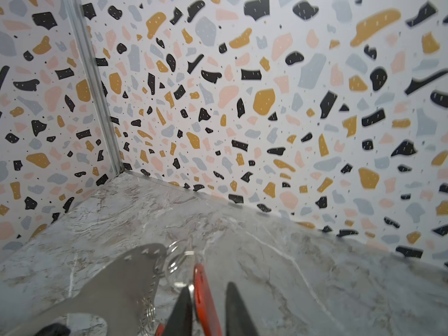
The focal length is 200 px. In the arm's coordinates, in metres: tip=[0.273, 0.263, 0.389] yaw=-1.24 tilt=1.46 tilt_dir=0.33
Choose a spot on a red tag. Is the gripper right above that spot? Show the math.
Red tag: pixel (206, 312)
Spot straight below the gripper: (207, 294)
Offset right in the picture ≈ -0.001 m
Offset up in the picture ≈ -0.011 m
Picture right, in the arm's axes = (cos(yaw), sin(yaw)) = (cos(-1.24), sin(-1.24)) = (0.325, -0.946)
Picture up, in the arm's axes = (-sin(yaw), cos(yaw)) = (0.946, 0.325)
Move = offset right · picture right + offset up · picture up = -0.001 · (0.325, -0.946) + (-0.011) · (0.946, 0.325) = (-0.011, -0.003) m
Goal = tip + move = (0.273, 0.263) + (-0.011, -0.003) = (0.262, 0.260) m
Distance to move = √((-0.011)² + (-0.003)²) = 0.011 m
Lined up (within 0.02 m)? 0.011 < 0.02, so yes
